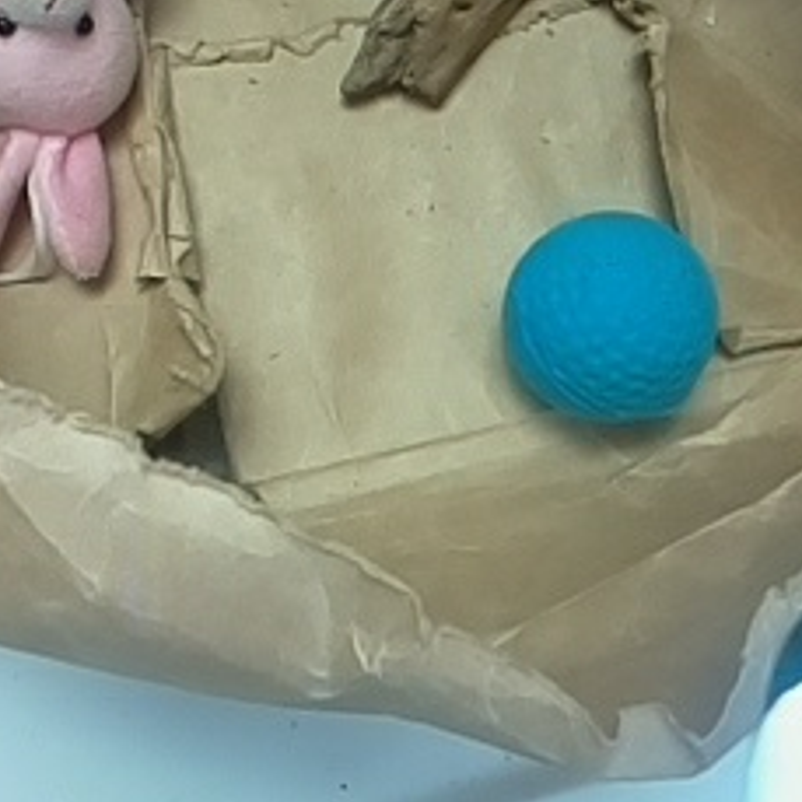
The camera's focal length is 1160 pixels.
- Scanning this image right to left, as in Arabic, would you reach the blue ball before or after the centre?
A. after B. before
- B. before
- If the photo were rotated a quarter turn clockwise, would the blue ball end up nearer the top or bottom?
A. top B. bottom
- B. bottom
